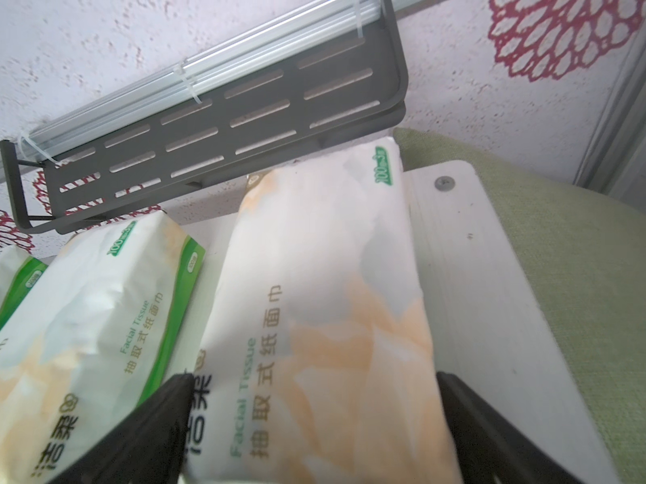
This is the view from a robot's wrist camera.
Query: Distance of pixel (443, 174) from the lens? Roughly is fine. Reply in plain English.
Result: It's roughly 185 mm from the lens.
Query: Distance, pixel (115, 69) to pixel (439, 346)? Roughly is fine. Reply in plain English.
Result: I get 432 mm.
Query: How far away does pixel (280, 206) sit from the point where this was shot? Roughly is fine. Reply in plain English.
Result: The depth is 131 mm.
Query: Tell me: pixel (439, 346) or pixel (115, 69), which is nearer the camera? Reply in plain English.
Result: Pixel (439, 346) is closest.
